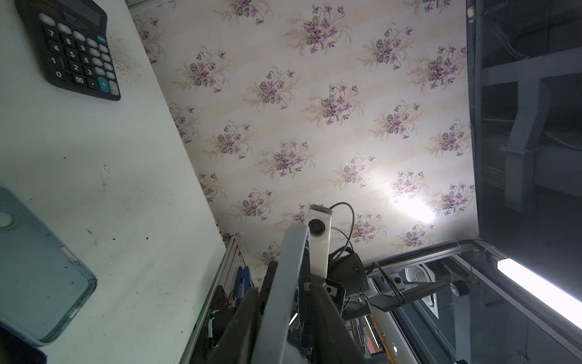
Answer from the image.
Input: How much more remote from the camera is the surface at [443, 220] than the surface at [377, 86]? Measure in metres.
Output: The difference in camera distance, the surface at [443, 220] minus the surface at [377, 86], is 0.133 m.
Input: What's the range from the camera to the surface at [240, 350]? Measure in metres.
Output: The estimated depth of the surface at [240, 350] from the camera is 0.061 m.
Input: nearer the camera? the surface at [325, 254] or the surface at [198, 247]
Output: Comparing the surface at [325, 254] with the surface at [198, 247], the nearer to the camera is the surface at [325, 254].
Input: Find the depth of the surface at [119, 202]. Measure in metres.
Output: Judging by eye, the surface at [119, 202] is 0.341 m from the camera.
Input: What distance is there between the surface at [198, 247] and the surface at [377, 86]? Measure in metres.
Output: The straight-line distance between the surface at [198, 247] and the surface at [377, 86] is 0.712 m.
